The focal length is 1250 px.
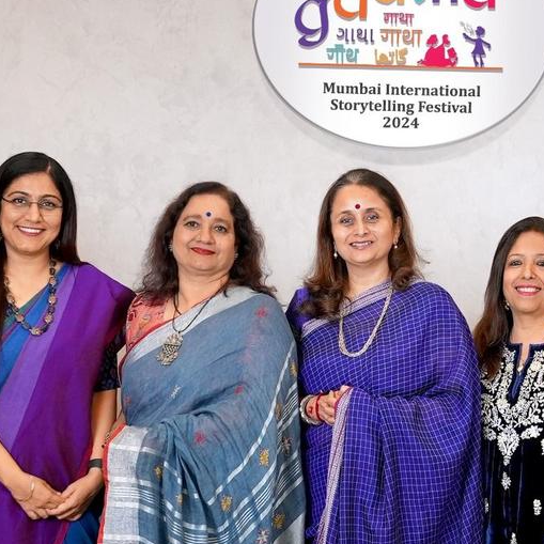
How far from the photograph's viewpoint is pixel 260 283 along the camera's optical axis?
10.2 feet

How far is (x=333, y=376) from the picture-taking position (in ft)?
9.69

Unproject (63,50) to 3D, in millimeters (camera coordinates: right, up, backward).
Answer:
(-684, 728, -4288)

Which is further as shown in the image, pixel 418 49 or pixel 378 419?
pixel 418 49

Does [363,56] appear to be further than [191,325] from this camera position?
Yes

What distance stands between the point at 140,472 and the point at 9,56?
1992mm

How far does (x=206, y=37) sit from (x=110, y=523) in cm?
205

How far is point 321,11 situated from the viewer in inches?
168

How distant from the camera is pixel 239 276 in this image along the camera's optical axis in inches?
121

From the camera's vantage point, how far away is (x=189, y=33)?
430 cm

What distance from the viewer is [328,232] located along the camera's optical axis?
10.0 ft

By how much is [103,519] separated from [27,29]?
2.07 meters

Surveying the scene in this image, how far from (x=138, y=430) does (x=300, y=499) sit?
0.41 meters

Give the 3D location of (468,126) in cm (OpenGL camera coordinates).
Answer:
(66, 49, -421)

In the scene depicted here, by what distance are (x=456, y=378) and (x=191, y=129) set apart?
1730 mm

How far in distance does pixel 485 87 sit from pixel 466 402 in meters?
1.67

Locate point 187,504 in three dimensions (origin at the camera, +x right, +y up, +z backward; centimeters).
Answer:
(-19, -51, -275)

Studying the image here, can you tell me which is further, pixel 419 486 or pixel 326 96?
pixel 326 96

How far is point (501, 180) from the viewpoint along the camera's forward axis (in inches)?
166

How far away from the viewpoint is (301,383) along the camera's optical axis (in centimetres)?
302

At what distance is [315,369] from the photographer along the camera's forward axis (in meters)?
2.99
